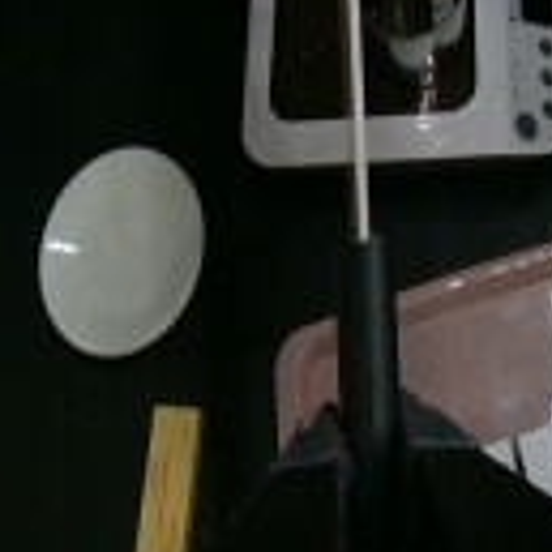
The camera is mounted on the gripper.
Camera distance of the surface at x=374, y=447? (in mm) Approximately 117 mm
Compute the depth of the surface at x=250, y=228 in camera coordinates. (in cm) Approximately 44.9 cm
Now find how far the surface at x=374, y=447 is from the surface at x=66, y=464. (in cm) Approximately 35.4 cm
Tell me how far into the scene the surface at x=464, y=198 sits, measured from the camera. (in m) Approximately 0.418 m
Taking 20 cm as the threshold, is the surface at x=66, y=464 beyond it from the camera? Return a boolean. True
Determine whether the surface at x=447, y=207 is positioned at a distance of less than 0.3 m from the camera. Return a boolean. False
